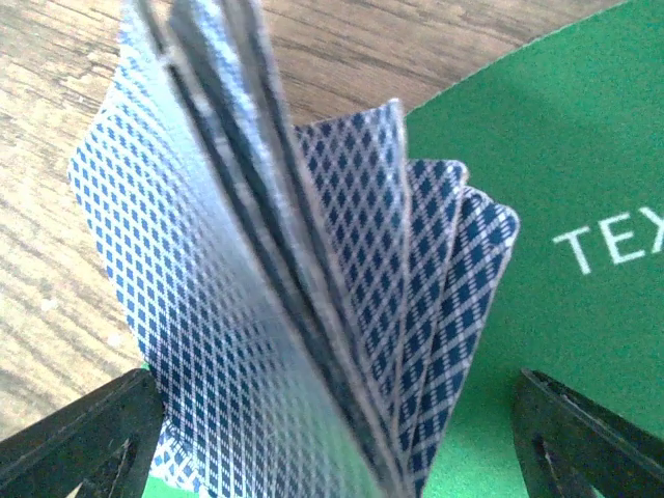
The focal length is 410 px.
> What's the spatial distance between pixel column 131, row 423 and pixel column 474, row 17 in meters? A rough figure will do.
0.12 m
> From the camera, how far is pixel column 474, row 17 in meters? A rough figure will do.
0.09 m
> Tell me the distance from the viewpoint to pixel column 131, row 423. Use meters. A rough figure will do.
0.08 m
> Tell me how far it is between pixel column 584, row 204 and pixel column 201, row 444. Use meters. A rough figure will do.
0.10 m
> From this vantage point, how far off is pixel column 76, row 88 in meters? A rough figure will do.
0.12 m
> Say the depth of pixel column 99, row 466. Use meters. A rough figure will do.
0.07 m
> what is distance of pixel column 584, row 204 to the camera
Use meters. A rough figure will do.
0.09 m
